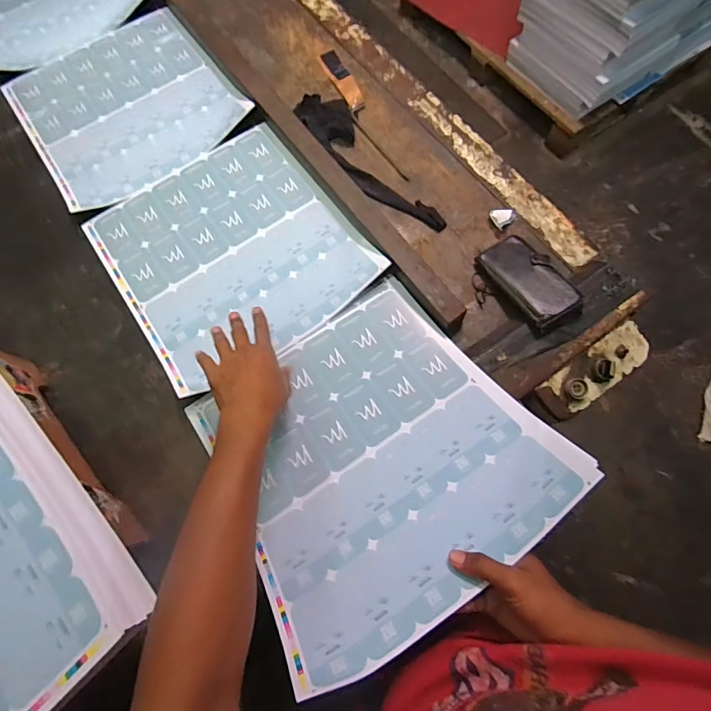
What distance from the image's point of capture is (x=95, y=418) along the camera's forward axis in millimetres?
626

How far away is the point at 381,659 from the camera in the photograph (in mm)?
396

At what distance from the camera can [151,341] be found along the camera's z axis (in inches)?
25.49

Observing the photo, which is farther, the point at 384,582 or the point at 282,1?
the point at 282,1

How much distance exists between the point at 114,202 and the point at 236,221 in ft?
0.697

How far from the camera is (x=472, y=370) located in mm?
563

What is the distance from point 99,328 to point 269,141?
424 mm

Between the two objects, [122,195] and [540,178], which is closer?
[122,195]

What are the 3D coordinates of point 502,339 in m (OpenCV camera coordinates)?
(0.207, -0.022, 0.584)

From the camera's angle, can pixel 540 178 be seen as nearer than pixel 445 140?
No

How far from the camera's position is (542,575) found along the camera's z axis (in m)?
0.398

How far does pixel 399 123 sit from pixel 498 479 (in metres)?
0.628

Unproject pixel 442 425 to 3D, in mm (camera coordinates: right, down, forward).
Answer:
(112, 89, 530)

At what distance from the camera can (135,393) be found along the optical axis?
0.631m

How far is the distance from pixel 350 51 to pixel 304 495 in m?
0.822

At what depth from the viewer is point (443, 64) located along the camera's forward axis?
192.7cm

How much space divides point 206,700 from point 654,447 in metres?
1.370

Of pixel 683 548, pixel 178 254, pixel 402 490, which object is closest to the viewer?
pixel 402 490

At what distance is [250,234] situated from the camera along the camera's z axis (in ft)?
2.287

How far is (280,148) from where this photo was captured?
0.747m

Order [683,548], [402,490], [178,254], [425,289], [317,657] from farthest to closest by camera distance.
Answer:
[683,548], [178,254], [425,289], [402,490], [317,657]

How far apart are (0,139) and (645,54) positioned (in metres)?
1.944

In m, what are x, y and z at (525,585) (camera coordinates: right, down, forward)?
(0.160, 0.216, 0.387)
